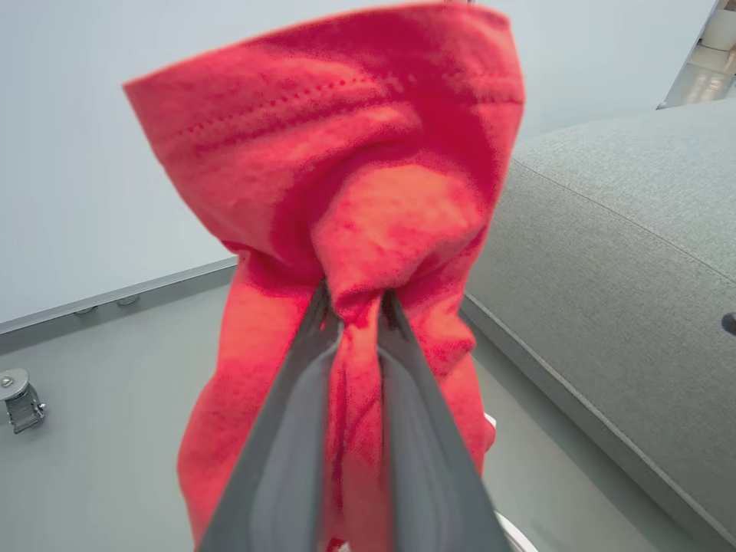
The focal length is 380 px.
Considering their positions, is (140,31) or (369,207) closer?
(369,207)

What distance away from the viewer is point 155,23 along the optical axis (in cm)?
44.9

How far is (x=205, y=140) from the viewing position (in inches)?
3.47

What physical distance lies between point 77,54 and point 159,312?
44.5 centimetres

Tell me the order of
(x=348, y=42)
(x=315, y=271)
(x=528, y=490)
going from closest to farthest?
(x=348, y=42), (x=315, y=271), (x=528, y=490)

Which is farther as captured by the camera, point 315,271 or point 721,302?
point 721,302

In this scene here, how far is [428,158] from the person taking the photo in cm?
9.9

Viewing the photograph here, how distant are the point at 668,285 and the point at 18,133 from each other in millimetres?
771

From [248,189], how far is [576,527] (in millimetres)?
609

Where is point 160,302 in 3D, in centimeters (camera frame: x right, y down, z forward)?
(-41.8, 5.3, 72.3)

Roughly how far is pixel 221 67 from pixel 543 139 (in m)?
0.574

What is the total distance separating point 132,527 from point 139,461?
0.087 metres

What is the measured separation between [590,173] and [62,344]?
2.886 ft

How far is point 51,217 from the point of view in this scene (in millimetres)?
504

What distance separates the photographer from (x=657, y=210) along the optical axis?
423 millimetres

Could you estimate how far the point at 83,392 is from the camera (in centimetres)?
56.1

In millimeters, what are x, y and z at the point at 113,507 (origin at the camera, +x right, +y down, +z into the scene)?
(-335, 305, 445)

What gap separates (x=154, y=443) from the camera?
1.686ft

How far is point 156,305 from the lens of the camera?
716 mm

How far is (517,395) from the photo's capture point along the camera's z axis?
63.0 cm

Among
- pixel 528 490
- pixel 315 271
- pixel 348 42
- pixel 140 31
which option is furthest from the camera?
pixel 528 490

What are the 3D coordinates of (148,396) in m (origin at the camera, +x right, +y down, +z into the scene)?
(-0.354, 0.195, 0.568)

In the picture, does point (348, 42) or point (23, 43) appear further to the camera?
point (23, 43)
